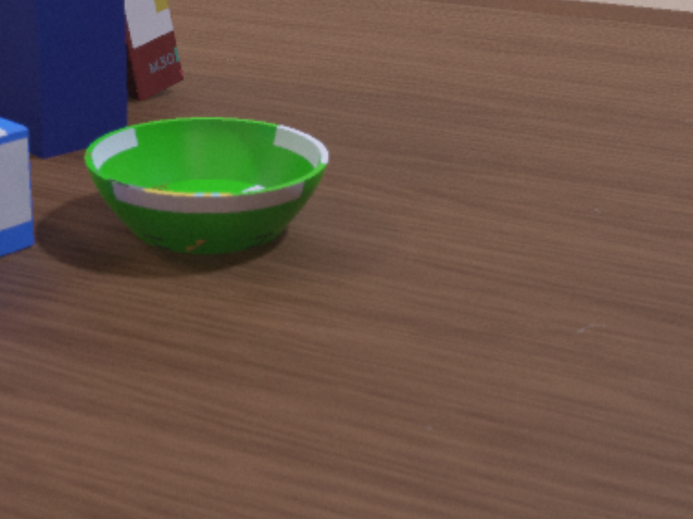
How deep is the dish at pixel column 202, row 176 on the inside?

about 0.6 inches

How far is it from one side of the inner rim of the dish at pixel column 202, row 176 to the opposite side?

about 2.4 inches

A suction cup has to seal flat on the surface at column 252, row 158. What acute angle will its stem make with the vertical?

about 59 degrees

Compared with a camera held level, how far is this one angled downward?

about 24 degrees

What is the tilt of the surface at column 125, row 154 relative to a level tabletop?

about 64 degrees

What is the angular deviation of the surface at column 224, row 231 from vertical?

about 34 degrees

